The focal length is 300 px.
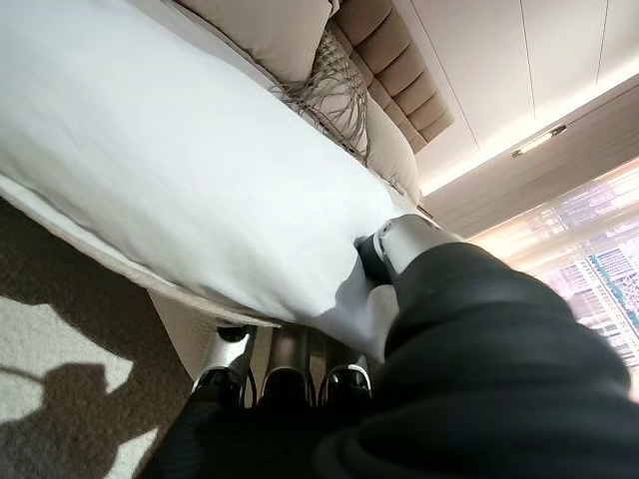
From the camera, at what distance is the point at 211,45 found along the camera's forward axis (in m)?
0.75

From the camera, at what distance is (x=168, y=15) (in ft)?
2.11
